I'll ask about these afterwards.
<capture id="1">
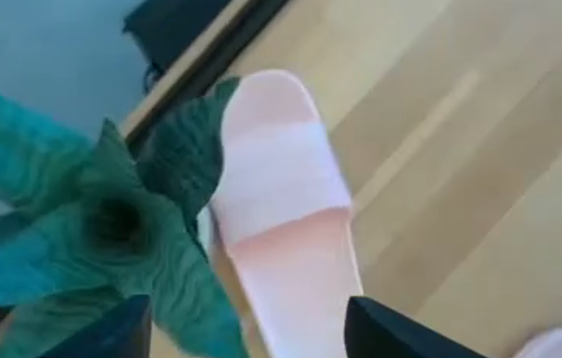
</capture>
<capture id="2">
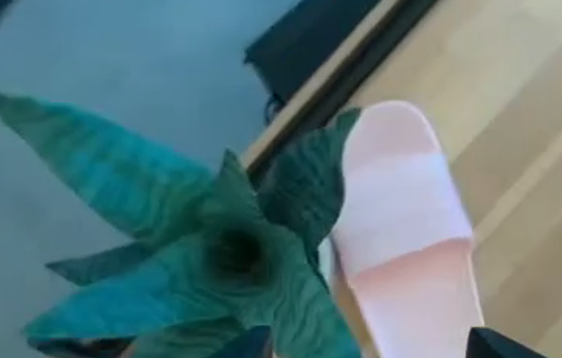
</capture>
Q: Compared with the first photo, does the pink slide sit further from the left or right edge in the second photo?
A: left
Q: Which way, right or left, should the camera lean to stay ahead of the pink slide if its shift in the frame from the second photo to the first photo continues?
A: left
